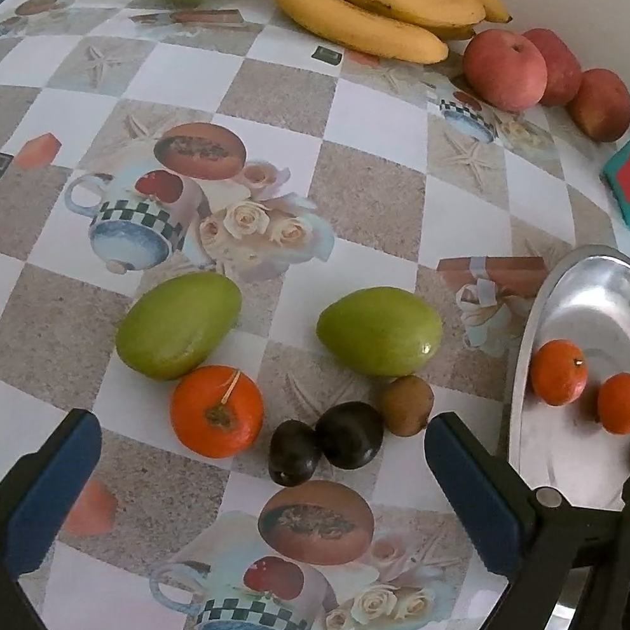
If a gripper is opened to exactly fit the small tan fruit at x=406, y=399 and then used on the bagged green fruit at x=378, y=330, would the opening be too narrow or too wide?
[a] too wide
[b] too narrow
b

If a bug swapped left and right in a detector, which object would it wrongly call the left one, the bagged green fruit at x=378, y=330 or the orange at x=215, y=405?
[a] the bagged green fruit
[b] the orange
a

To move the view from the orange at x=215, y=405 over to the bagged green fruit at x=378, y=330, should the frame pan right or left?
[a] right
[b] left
a

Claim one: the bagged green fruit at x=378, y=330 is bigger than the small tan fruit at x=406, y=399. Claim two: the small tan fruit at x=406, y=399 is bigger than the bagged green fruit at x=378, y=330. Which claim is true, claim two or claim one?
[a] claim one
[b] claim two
a

